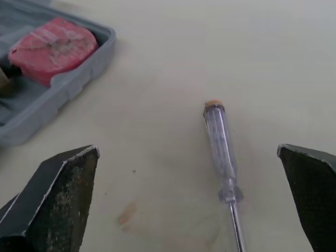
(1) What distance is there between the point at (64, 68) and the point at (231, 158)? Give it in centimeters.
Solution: Somewhere around 12.6cm.
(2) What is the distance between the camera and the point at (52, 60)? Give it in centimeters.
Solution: 18.5cm or so.
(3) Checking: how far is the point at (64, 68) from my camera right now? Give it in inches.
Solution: I'd say 7.2in.
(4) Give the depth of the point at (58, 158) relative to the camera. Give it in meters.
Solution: Its depth is about 0.075m.
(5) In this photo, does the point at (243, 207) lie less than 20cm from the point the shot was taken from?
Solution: yes
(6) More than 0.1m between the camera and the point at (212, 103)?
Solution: yes
